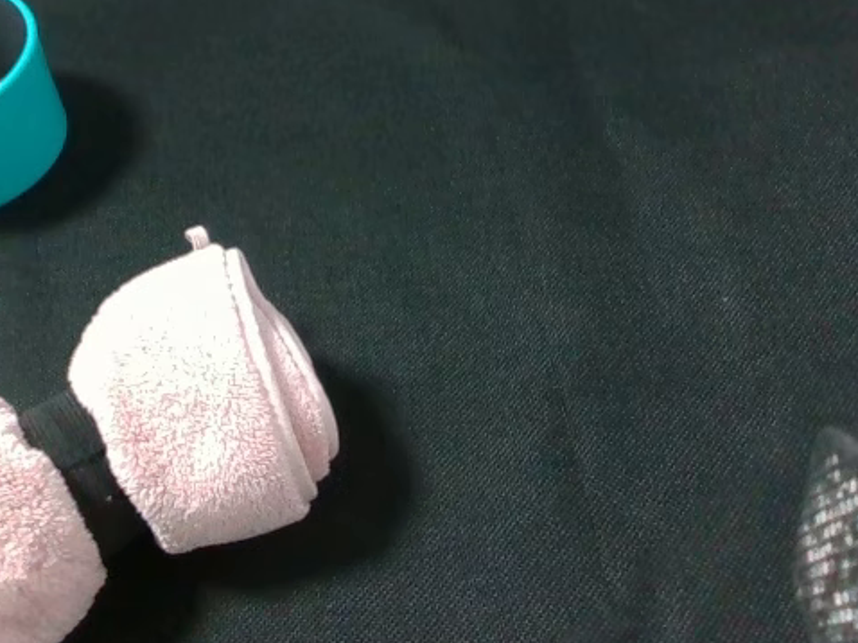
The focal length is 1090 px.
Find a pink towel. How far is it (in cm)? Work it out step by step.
Location: (192, 374)
Edges: (128, 282), (279, 524)
Span in the image = sqrt((279 - 128)^2 + (524 - 282)^2) = 285 px
Actual span: about 10.0 cm
Depth = focal length * actual span / span in the image = 1090 * 10.0 / 285 = 38.2 cm
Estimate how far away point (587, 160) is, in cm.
51.6
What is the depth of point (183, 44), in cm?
59.9
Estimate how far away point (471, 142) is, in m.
0.530
